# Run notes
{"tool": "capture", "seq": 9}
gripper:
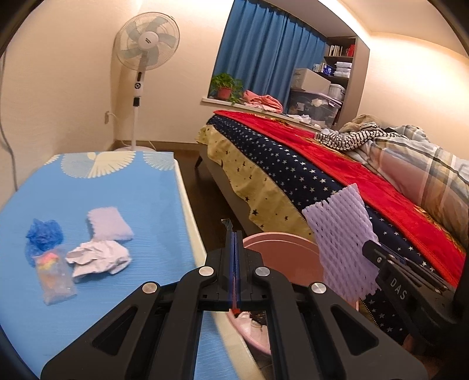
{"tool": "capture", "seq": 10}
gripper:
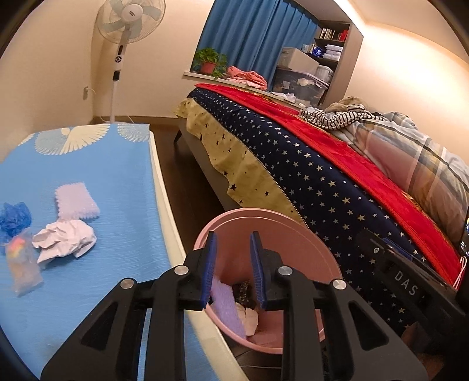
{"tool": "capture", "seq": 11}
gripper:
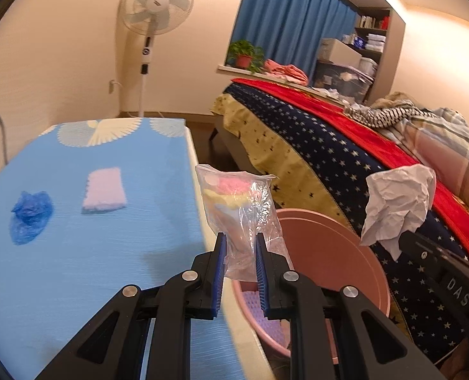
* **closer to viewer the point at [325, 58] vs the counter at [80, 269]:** The counter at [80, 269]
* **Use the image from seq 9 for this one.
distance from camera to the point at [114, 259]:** 18 centimetres
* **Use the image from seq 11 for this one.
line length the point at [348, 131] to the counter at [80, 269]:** 50 centimetres
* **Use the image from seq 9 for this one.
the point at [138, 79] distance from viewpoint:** 94 centimetres
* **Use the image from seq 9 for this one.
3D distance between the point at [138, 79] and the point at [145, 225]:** 118 centimetres
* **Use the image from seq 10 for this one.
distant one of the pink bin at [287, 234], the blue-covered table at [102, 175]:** The pink bin
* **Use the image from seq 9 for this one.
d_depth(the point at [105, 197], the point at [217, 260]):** 21 centimetres
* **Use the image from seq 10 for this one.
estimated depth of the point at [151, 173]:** 29 centimetres
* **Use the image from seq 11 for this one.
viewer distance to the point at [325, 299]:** 7 centimetres
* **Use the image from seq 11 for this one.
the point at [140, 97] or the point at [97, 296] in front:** The point at [97, 296]
